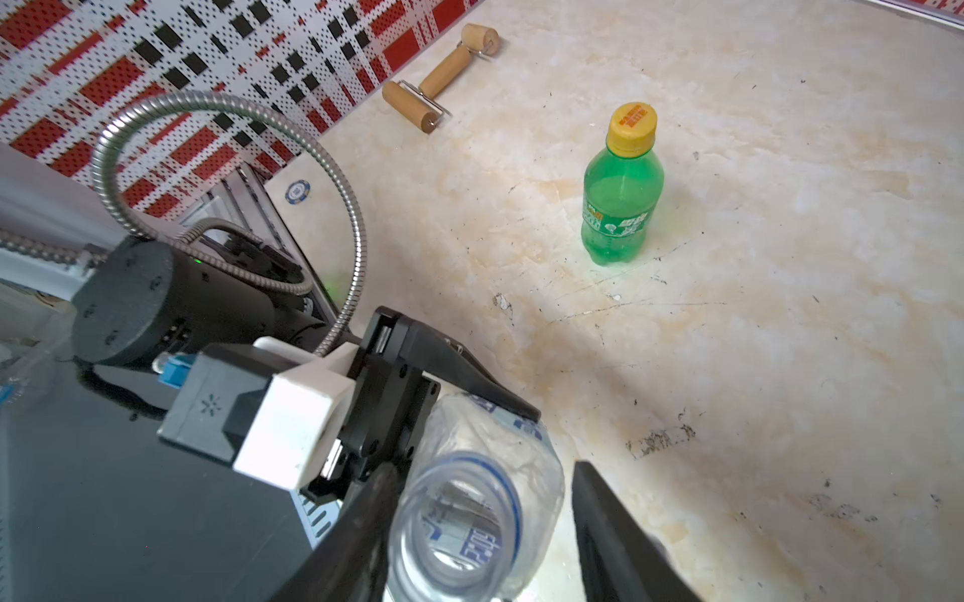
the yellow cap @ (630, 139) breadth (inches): 1.2
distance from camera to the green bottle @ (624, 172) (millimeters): 250
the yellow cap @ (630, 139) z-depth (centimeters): 22.6
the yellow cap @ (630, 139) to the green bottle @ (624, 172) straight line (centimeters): 2.8
